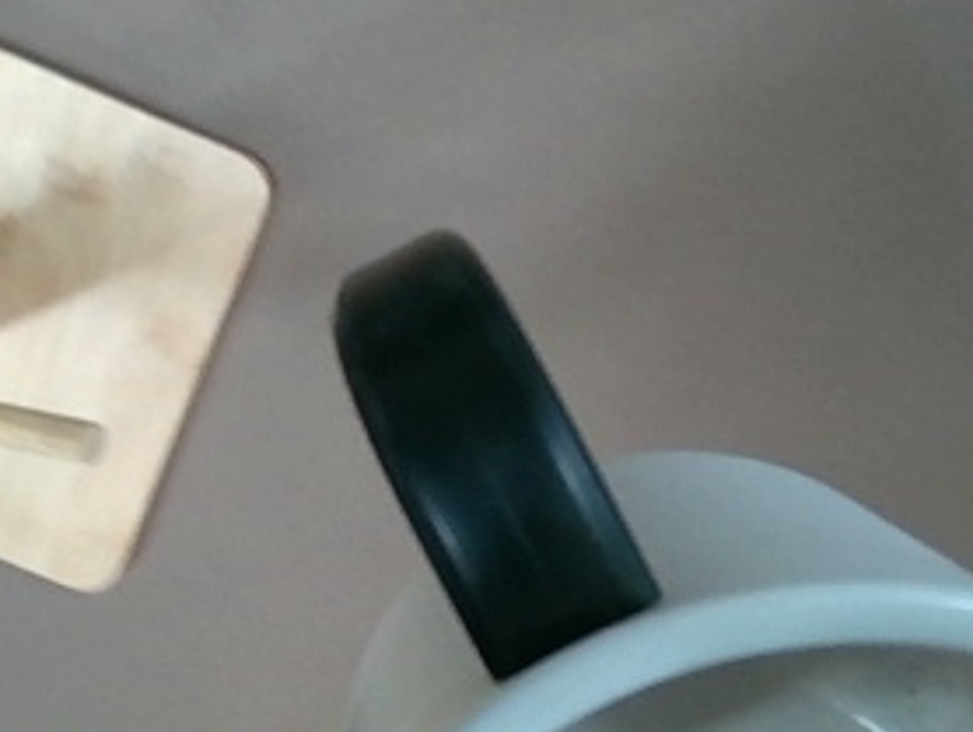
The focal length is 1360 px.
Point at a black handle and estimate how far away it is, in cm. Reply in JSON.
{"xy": [505, 499], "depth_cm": 11.0}
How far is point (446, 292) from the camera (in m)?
0.112
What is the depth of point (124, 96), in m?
0.444
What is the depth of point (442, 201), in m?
0.447
